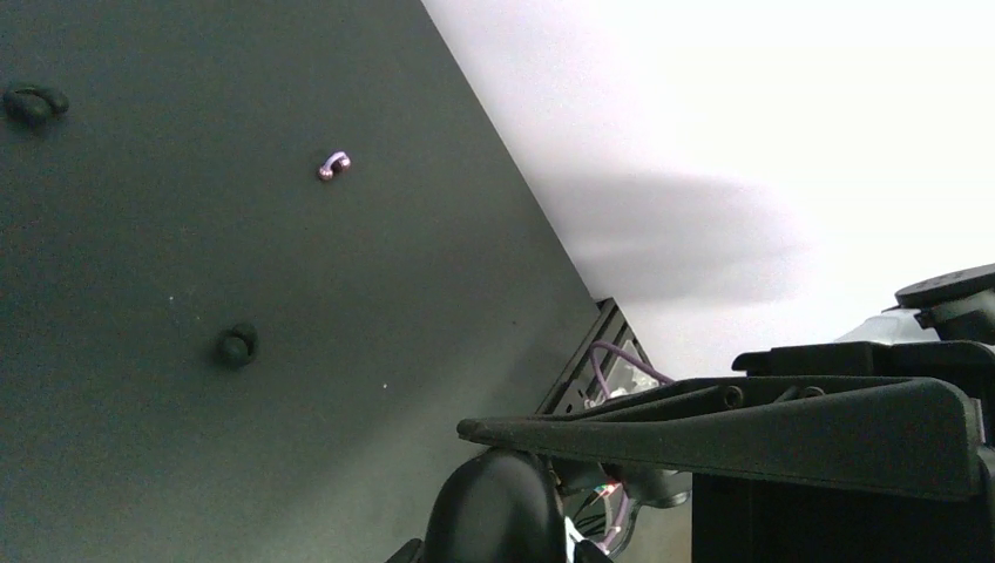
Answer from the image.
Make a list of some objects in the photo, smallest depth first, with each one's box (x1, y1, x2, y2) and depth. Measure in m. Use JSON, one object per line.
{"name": "black rounded object", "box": [2, 83, 69, 127], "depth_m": 0.266}
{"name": "black rounded object", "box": [217, 323, 258, 368], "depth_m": 0.304}

